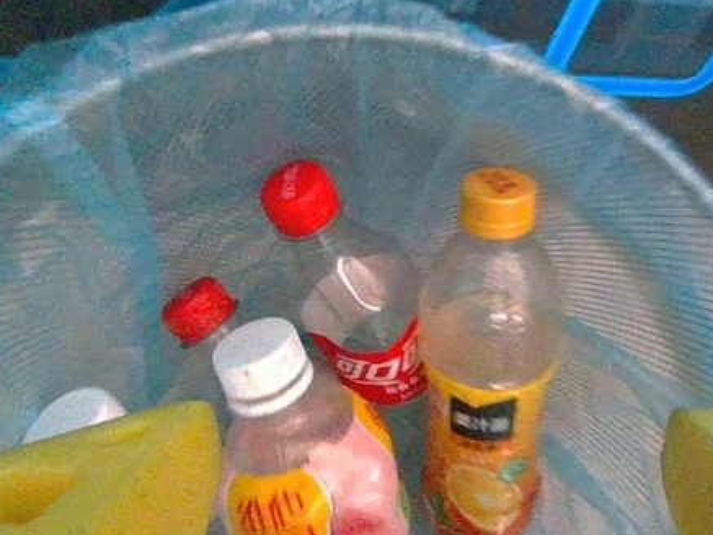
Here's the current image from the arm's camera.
Operator: Does moving the red-capped bottle near (336,289) rightward, as the camera sees it, eat into the gap between it and the orange-capped bottle near (491,354)?
Robot: yes
Operator: If the orange-capped bottle near (491,354) were pulled directly toward the white-capped pink-label bottle near (292,468), would it move to the left or right in the image?
Robot: left
Operator: If the picture were mirrored top-to-bottom, would the orange-capped bottle near (491,354) then sit nearer the bottom edge than the white-capped pink-label bottle near (292,468)?
Robot: yes
